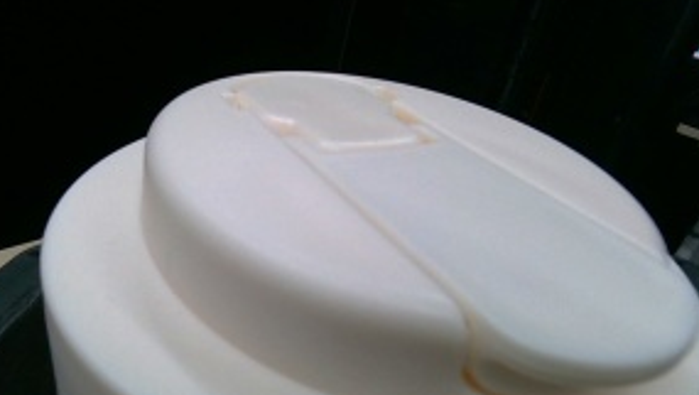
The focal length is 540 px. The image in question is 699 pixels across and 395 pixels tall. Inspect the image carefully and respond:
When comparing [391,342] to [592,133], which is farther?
[592,133]

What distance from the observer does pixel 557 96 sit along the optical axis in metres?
1.60

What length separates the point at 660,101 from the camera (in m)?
1.51

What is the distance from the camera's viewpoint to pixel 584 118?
5.087 feet

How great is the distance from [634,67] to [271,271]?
1.59m

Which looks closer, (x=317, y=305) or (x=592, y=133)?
(x=317, y=305)

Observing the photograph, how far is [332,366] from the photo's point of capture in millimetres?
56

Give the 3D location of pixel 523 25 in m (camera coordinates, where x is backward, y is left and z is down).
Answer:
(-1.528, -0.468, -0.467)

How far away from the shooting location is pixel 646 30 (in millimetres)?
1400

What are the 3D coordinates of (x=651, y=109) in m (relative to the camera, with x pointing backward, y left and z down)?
(-1.482, -0.775, -0.228)

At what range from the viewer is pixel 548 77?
1.60 m

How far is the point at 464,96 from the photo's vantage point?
5.242ft

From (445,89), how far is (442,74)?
43 mm

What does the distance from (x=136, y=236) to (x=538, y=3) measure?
1.58 m

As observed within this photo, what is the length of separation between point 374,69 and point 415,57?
12.7 cm

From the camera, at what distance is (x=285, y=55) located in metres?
1.54

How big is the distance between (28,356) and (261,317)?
3.5 cm

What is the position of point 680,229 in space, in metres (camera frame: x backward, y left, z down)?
(-1.766, -1.016, 0.101)

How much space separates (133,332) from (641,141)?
1.70 m

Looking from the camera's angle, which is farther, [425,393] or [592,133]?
[592,133]

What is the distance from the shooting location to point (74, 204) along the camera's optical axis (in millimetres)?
75
